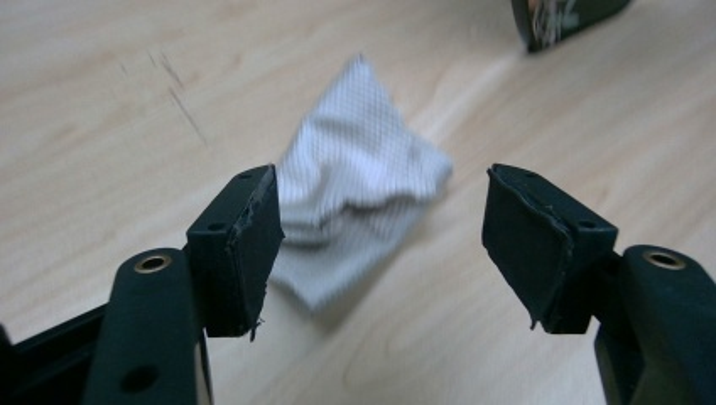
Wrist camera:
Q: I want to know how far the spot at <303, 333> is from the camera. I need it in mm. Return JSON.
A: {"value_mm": 161}
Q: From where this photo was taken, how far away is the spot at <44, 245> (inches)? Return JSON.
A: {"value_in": 7.3}
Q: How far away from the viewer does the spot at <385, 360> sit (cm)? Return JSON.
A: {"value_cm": 15.5}
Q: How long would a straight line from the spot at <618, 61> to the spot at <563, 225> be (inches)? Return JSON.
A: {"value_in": 10.4}
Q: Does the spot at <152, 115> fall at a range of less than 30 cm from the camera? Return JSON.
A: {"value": true}
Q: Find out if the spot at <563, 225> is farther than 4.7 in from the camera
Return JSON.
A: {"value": false}
